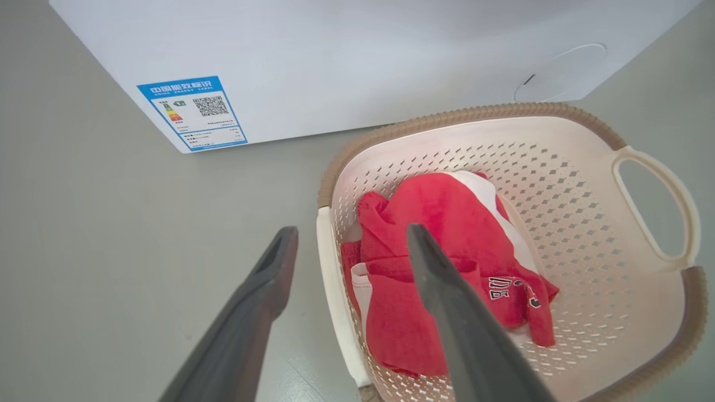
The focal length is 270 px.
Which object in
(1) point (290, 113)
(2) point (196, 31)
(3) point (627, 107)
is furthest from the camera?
(3) point (627, 107)

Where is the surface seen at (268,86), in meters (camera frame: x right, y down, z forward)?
(-0.087, -0.125, 0.268)

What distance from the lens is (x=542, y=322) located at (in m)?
0.277

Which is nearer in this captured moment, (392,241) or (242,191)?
(392,241)

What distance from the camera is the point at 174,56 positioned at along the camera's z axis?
0.218 m

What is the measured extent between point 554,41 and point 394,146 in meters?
0.206

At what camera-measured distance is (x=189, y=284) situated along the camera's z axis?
318mm

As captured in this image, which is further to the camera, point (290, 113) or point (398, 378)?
point (290, 113)

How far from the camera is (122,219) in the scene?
33.3 centimetres

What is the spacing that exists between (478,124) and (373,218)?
0.457 feet

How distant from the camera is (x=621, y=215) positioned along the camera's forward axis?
10.08 inches

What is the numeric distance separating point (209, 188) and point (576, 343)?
1.507 feet

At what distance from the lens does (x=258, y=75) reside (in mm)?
252

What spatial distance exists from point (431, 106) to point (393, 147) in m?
0.132

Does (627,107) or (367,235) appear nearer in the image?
(367,235)

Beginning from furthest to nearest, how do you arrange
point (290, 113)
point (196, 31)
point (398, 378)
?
1. point (290, 113)
2. point (398, 378)
3. point (196, 31)

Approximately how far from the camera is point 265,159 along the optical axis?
373 mm

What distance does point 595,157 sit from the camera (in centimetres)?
25.9

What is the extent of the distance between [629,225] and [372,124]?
0.972 feet

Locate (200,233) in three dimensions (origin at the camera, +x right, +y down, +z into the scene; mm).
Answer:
(-195, 25, 339)

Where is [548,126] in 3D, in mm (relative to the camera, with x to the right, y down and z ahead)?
(192, -87, 267)

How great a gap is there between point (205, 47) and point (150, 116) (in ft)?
0.388

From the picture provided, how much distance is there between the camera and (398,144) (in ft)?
0.838
